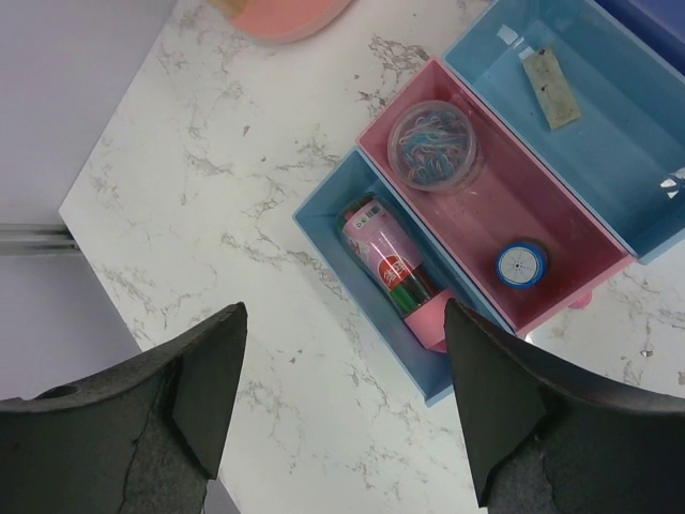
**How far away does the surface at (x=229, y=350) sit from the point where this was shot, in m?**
0.127 metres

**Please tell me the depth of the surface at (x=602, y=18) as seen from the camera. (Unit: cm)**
23.8 centimetres

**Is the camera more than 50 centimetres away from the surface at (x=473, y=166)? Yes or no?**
no

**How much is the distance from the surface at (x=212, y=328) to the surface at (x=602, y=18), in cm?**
27.0 centimetres

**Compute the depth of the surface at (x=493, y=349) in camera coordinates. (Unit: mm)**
99 millimetres

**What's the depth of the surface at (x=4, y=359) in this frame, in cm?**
44.9 centimetres

